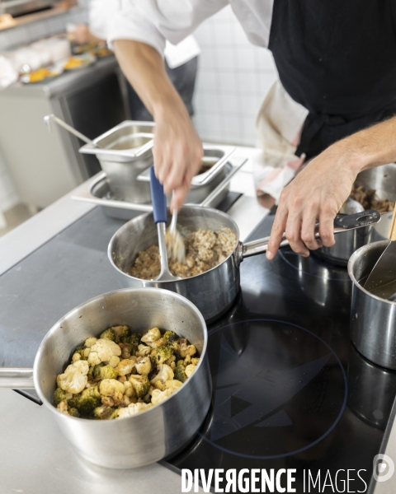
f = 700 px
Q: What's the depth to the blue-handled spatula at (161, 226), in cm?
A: 110.4cm
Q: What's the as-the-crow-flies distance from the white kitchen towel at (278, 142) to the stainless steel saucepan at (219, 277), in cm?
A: 52.0cm
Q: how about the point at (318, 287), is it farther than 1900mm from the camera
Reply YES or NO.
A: NO
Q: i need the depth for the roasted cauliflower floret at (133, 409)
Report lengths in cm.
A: 85.6cm
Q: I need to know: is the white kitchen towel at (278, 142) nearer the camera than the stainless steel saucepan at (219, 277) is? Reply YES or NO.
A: NO
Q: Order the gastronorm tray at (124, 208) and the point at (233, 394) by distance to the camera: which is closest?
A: The point at (233, 394)
